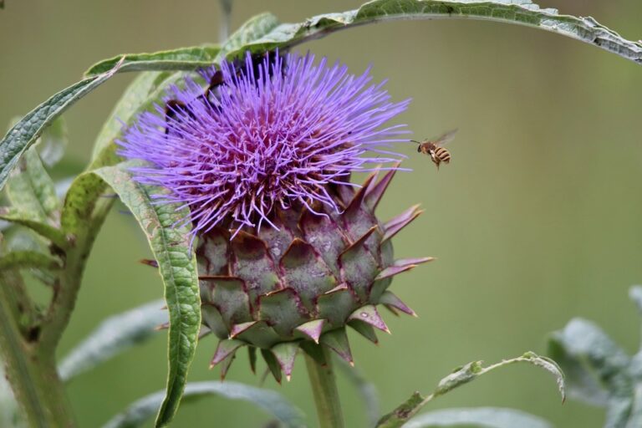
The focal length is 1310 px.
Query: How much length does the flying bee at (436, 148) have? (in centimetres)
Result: 1.1 cm
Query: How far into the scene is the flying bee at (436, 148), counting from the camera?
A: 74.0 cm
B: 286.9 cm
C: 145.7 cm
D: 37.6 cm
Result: D
